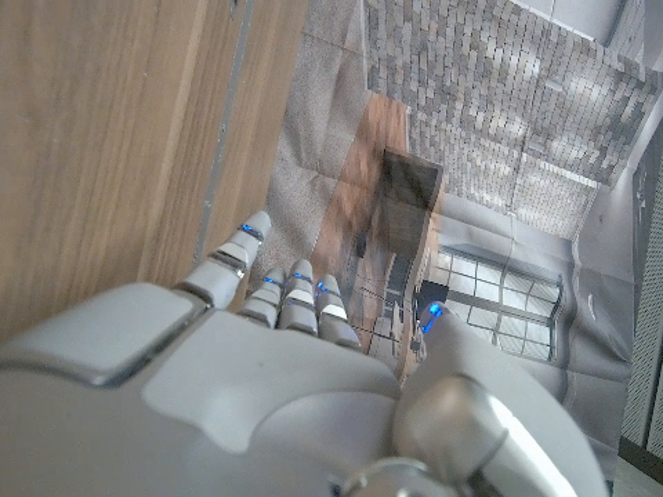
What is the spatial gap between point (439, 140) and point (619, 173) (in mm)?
425

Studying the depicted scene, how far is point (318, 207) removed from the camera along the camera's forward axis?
566mm

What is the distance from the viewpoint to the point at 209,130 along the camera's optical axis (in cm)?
25.3

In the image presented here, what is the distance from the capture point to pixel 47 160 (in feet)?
0.40

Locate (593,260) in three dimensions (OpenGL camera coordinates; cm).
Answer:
(56.4, -2.3, -60.9)

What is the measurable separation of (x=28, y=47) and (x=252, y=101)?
0.841ft

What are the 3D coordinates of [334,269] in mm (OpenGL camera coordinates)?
(9, -37, -559)

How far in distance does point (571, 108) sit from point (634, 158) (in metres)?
0.18

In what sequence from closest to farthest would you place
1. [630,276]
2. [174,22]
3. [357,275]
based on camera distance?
1. [174,22]
2. [357,275]
3. [630,276]

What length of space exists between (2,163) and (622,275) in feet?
2.96

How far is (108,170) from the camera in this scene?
0.15 m

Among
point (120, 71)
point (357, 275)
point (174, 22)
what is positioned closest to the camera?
point (120, 71)

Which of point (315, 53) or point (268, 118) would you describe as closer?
point (268, 118)

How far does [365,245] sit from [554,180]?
1.407ft

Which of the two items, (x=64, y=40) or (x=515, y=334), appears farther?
(x=515, y=334)

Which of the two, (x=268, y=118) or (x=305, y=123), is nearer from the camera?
(x=268, y=118)

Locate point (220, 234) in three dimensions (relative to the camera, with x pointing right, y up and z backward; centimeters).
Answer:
(-11.5, 1.4, -33.4)

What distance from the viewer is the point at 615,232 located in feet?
2.03

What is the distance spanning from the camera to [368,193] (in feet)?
1.89

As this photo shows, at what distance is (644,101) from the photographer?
0.63m

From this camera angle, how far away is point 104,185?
0.497 feet

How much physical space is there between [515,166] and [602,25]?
370 millimetres

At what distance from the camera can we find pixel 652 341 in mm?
1143
